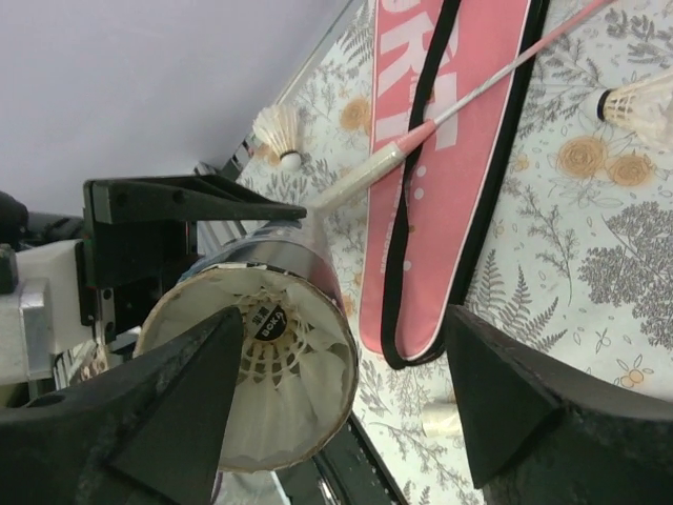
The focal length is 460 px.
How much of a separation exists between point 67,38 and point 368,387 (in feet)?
1.821

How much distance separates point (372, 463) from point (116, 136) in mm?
576

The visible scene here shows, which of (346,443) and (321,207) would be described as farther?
(321,207)

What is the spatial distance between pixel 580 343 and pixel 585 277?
0.055 metres

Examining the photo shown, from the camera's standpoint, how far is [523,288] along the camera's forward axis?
40.3 centimetres

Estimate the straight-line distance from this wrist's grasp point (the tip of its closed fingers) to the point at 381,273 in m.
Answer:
0.329

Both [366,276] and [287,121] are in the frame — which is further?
[287,121]

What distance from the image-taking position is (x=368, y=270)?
1.619 feet

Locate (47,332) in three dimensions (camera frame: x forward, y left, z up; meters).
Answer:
(0.213, 0.135, -0.038)

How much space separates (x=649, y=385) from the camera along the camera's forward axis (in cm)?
33.0

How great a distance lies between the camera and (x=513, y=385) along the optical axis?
86 millimetres

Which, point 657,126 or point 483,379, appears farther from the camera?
point 657,126

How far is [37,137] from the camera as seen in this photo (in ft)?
2.055

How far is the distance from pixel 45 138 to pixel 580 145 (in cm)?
66.4

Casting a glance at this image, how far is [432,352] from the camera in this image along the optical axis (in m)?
0.426

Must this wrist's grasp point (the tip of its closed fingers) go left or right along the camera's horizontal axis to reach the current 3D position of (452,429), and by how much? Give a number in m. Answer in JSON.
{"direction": "right", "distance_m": 0.100}

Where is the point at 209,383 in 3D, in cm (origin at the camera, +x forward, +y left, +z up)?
(11.3, 3.2, -3.3)

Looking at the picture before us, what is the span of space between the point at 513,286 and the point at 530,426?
35.2 cm

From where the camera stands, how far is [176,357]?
9.8 centimetres

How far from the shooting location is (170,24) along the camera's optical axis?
612mm

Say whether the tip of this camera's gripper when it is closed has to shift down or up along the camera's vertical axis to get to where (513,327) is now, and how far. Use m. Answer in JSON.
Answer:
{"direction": "down", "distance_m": 0.047}

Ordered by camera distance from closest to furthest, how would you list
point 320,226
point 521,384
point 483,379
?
point 521,384 < point 483,379 < point 320,226

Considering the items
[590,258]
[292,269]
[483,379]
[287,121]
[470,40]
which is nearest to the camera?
[483,379]

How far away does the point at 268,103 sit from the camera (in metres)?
0.767

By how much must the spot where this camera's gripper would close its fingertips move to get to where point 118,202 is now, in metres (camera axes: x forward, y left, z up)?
(0.096, 0.119, 0.047)

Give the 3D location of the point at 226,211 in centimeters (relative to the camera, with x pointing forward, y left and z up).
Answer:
(27.9, 6.7, 2.5)

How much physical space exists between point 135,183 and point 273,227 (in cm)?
7.9
